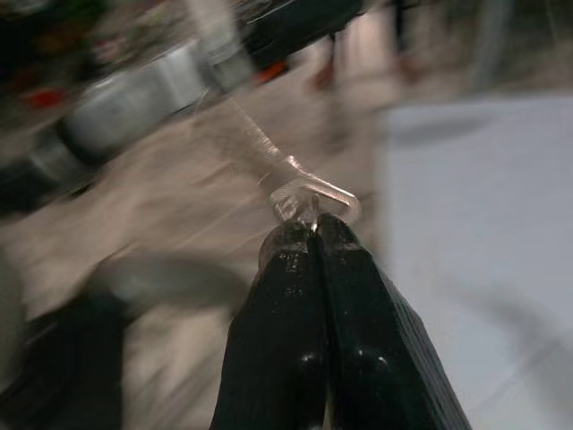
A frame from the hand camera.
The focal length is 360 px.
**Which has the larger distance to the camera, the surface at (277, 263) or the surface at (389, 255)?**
surface at (389, 255)

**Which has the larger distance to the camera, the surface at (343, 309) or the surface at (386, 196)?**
surface at (386, 196)

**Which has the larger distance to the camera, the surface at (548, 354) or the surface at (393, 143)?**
surface at (393, 143)

